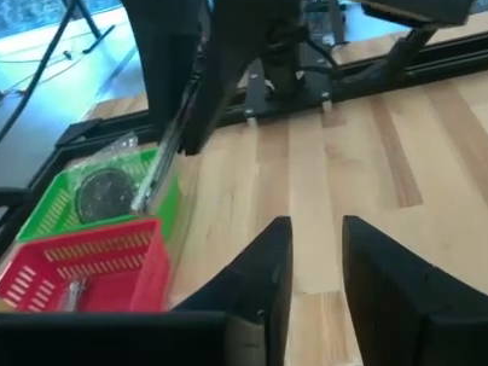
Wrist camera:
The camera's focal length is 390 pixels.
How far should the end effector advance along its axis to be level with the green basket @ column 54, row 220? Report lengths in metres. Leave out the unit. 0.293
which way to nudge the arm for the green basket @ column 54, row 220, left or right left
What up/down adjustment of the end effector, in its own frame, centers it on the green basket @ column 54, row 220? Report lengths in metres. 0.152 down
